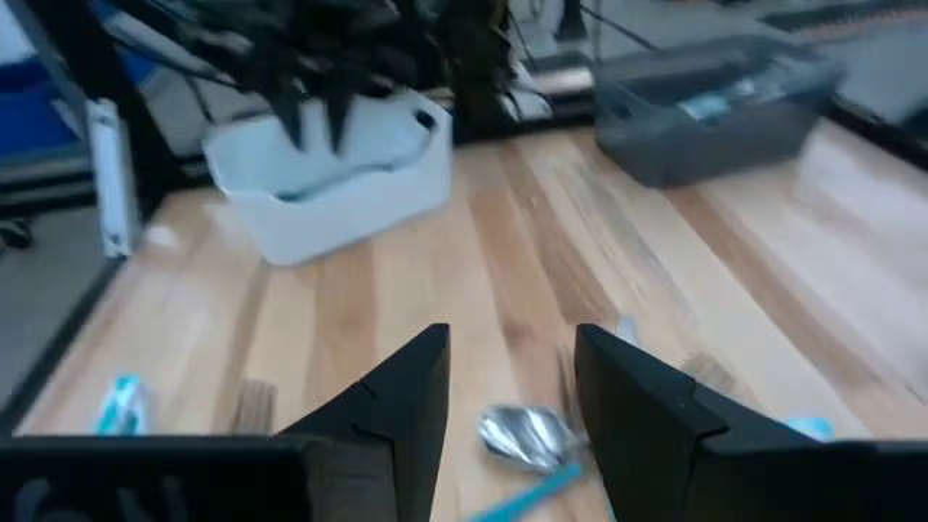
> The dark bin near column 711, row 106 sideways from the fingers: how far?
Right 198 millimeters
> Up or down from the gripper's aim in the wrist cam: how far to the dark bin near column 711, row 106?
Up 40 millimeters
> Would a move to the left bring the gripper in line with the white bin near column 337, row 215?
Yes
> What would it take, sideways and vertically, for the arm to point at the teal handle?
Right 20 millimeters, then down 138 millimeters
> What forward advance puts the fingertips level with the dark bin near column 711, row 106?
335 millimeters
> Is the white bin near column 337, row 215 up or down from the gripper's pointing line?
Down
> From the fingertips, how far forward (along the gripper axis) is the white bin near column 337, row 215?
302 millimeters
